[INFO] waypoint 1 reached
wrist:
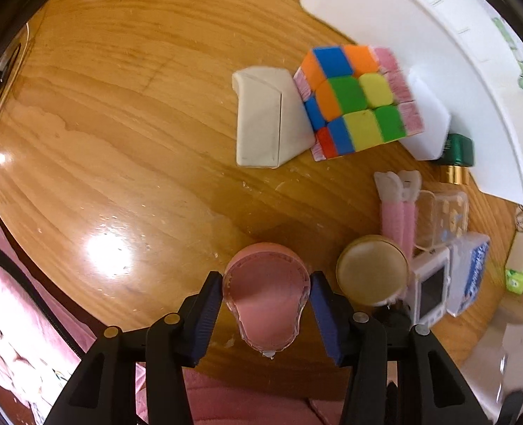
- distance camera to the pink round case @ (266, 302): 11.4 centimetres
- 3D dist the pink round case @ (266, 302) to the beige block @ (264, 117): 10.7 centimetres
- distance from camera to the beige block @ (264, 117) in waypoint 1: 11.9 centimetres
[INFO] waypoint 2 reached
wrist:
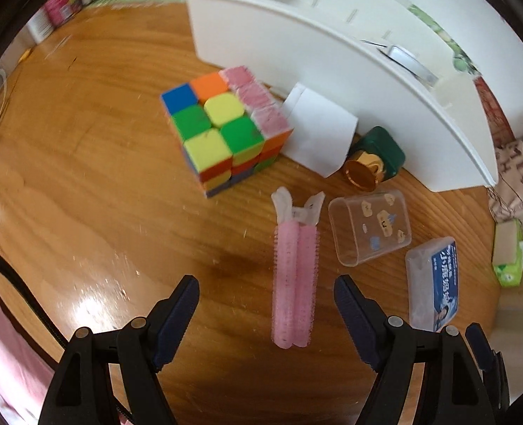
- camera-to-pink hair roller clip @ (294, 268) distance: 12.9 centimetres
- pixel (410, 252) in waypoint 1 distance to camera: 13.8 centimetres
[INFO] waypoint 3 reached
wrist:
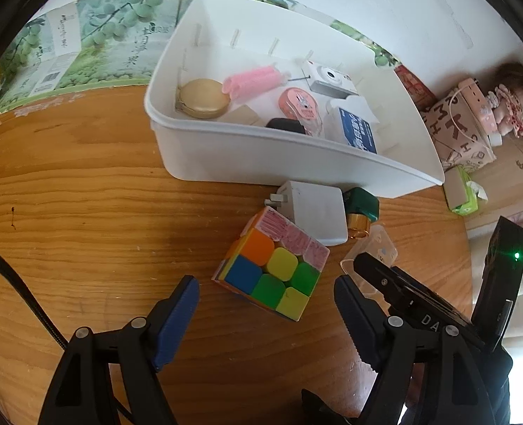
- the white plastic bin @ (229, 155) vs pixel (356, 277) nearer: the white plastic bin @ (229, 155)
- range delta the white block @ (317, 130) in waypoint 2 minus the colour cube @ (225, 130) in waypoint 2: 3.7 centimetres
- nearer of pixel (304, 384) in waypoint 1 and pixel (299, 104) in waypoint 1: pixel (299, 104) in waypoint 1
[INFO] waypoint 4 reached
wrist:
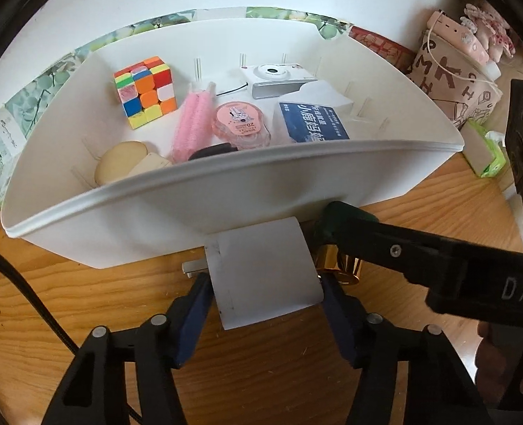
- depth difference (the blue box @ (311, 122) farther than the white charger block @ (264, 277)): 5.5 centimetres
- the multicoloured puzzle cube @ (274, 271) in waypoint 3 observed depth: 12.4 centimetres
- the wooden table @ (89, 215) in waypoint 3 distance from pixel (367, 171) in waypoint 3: 23.9 centimetres
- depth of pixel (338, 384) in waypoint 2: 14.1 centimetres
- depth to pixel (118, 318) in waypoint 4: 10.9 centimetres
